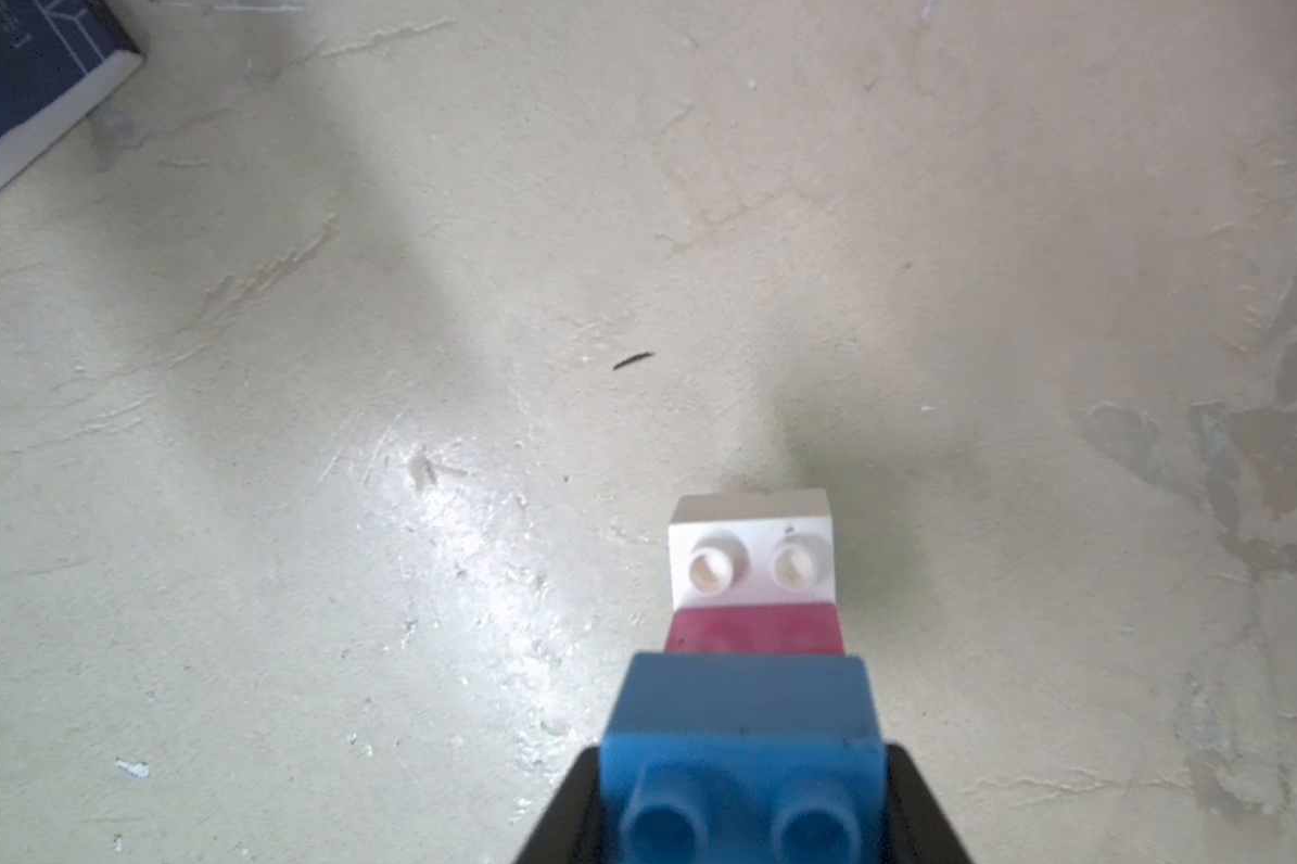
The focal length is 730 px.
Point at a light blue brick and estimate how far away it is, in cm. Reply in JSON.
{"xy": [746, 752], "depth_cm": 8.2}
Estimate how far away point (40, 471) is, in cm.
20.4
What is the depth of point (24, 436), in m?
0.203
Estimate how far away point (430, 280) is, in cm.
19.6
